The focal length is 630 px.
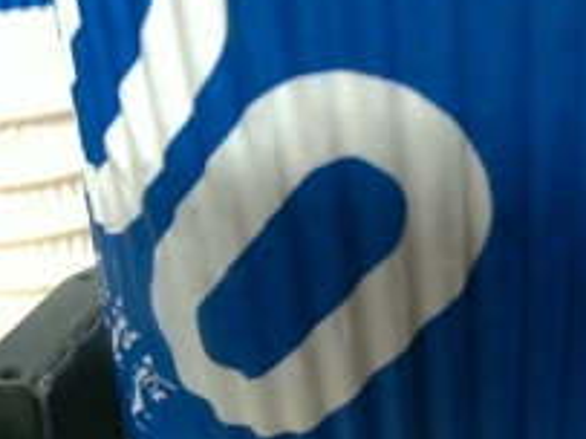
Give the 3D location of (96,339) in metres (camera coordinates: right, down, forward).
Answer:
(-0.024, 0.015, 0.077)

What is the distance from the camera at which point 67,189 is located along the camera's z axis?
16.4 cm

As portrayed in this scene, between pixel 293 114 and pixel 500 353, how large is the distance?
0.026m

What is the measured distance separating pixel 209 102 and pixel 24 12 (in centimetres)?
12.0

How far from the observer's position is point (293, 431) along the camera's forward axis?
53 millimetres

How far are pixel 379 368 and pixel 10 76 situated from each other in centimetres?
13.0

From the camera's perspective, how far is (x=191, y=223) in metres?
0.050

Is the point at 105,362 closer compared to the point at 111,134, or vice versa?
the point at 111,134

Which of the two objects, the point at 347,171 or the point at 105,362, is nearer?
the point at 347,171

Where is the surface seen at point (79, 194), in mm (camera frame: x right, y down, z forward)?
(-55, -6, 166)

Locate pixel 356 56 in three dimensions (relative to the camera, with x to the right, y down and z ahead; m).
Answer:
(0.004, -0.011, 0.043)

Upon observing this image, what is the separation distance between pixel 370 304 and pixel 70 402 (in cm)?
4.0

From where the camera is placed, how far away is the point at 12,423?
2.62 inches

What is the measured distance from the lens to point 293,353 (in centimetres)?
5.1

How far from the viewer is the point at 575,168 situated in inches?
1.80

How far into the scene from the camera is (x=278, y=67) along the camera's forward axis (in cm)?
4.4

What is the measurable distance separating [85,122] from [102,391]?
3.9cm

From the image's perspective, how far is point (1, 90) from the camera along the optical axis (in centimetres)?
15.0

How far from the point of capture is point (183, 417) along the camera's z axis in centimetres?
5.7

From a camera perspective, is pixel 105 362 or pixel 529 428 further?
pixel 105 362
